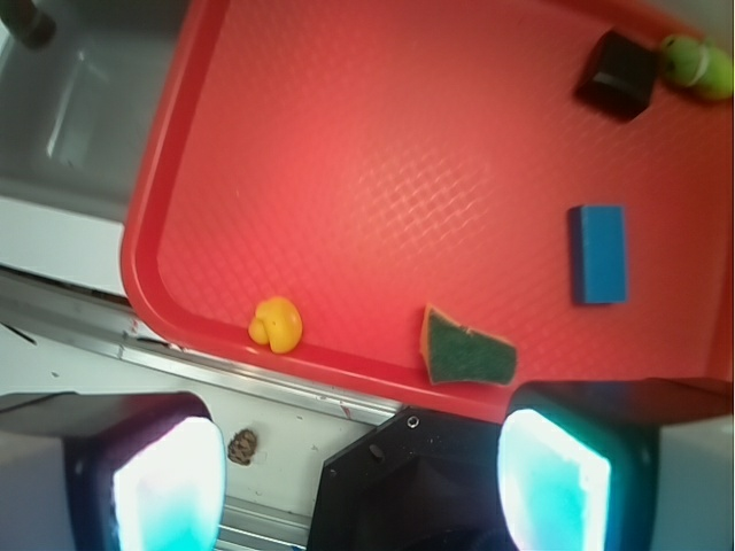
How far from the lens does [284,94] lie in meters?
0.250

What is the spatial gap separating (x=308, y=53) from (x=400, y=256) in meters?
0.151

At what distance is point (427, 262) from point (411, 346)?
5.6 centimetres

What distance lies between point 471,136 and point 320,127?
0.329 feet

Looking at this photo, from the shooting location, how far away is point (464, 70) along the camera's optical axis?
9.85 inches

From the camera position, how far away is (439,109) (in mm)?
250

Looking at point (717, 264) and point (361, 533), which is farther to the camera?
point (717, 264)

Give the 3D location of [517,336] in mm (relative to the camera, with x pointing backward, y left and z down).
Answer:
(-247, -111, 37)

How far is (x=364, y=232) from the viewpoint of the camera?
0.812 ft

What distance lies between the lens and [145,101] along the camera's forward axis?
0.263 metres

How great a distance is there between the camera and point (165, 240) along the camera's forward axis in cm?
24.8

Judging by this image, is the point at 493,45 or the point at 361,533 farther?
the point at 493,45

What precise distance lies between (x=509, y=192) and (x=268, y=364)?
0.192m

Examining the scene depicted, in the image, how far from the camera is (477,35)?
0.251 m

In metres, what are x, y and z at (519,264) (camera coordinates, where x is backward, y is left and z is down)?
(-0.248, -0.112, -0.011)

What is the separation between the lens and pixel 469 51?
250 mm

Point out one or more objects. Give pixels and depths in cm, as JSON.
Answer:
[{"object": "black mount", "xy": [425, 471], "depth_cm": 21.7}]
